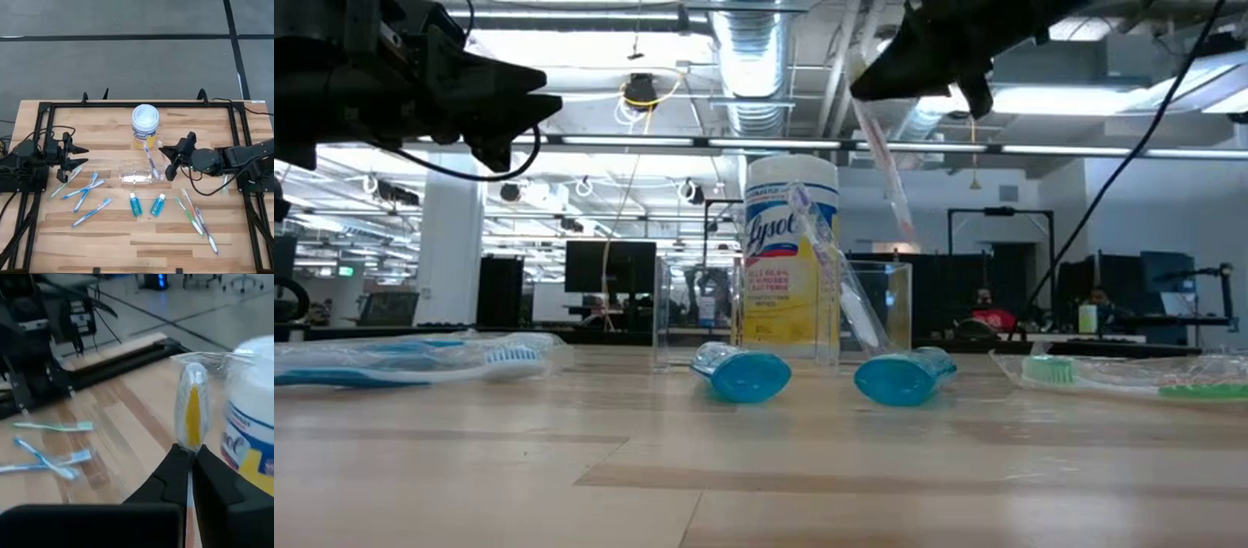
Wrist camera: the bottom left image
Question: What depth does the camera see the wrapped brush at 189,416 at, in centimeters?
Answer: 9.6

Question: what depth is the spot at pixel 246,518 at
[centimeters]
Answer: 4.7

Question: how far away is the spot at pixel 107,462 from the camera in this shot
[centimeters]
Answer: 41.9

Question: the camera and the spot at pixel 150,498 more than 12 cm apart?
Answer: no

